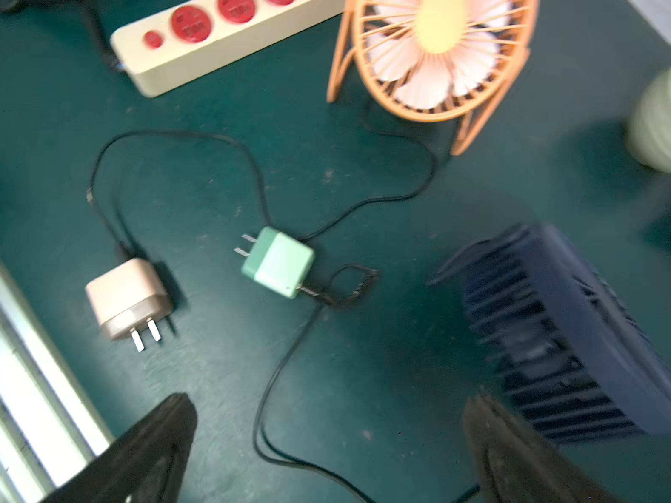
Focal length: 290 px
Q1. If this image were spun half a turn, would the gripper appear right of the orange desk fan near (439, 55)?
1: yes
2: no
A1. 1

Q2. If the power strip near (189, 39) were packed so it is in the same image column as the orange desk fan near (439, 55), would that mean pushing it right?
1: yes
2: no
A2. 1

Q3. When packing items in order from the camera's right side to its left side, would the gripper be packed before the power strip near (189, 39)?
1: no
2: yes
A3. 2

